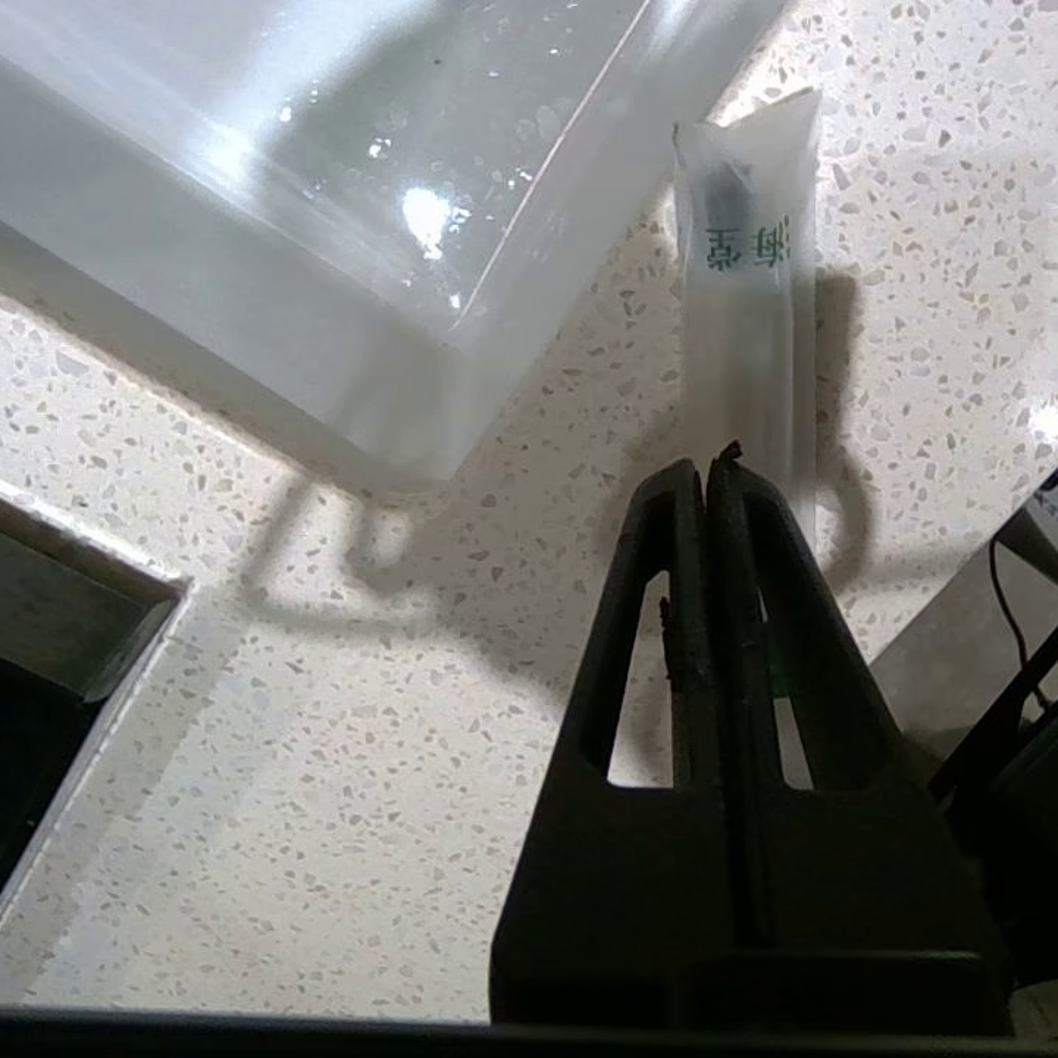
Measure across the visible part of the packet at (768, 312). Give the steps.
Real span ≈ 3.2 cm
Edge pixels: (682, 312), (815, 313)
Apparent span = √((815 - 682)² + (313 - 312)²) = 133 px
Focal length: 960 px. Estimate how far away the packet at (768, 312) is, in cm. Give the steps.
Distance from the camera = focal length · real span / apparent span = 960 · 3.2 / 133 = 23.1 cm
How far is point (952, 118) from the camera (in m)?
0.219
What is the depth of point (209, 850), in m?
0.307
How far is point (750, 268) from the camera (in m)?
0.213
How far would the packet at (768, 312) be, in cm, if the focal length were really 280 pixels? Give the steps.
Distance from the camera = focal length · real span / apparent span = 280 · 3.2 / 133 = 6.7 cm
